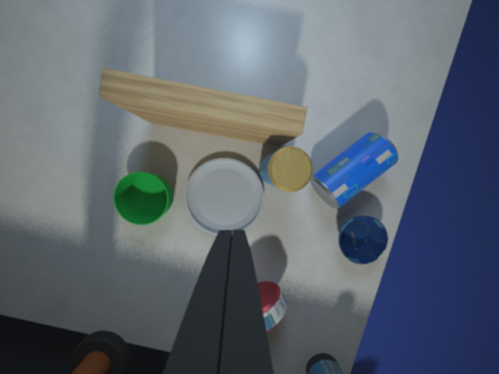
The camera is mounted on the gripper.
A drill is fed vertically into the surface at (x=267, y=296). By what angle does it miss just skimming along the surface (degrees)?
0 deg
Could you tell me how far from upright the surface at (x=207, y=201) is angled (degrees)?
90 deg
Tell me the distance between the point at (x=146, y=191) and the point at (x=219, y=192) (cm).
12 centimetres
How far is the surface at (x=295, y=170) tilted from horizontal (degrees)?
0 deg
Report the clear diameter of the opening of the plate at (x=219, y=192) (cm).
13 centimetres
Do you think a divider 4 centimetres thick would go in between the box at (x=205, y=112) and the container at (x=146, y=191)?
Yes
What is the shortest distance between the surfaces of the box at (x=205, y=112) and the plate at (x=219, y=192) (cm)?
3 centimetres
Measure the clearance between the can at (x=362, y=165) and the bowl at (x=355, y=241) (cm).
3 centimetres
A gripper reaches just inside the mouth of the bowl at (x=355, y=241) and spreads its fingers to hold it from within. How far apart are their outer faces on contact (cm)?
8 centimetres
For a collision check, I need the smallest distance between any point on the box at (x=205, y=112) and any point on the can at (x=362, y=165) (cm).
7 centimetres
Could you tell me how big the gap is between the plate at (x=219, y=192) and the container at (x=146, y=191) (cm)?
2 centimetres
